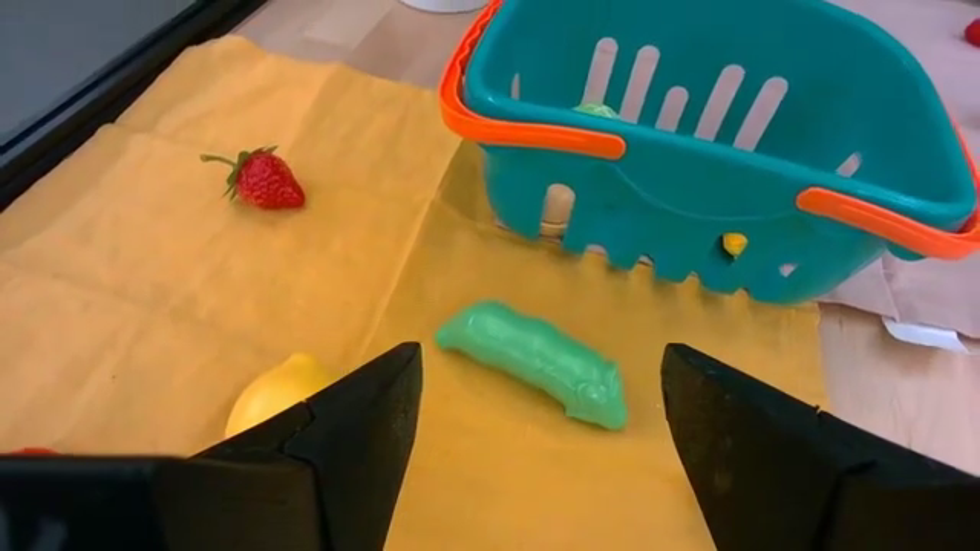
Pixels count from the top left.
Question: Does the end effector have to travel left to line up with the teal slotted plastic basket at x=781, y=140? Return a boolean.
Answer: false

Question: After a 38 cm push forward along its pointing axis, is the end effector still shy of the teal slotted plastic basket at x=781, y=140? Return a boolean.
Answer: false

Question: Lateral offset, tool tip to the green pod at x=512, y=342? Tell me briefly.
Answer: Close to 0.3 cm left.

Question: What is the projected distance from the fingertips to the green pod at x=512, y=342 along the approach direction? Tell me briefly.
Answer: 9.8 cm ahead.

Question: wrist cam: the teal slotted plastic basket at x=781, y=140 above or below the jaws' center line, how far
Tell me briefly.
Answer: Jog 3.3 cm up.

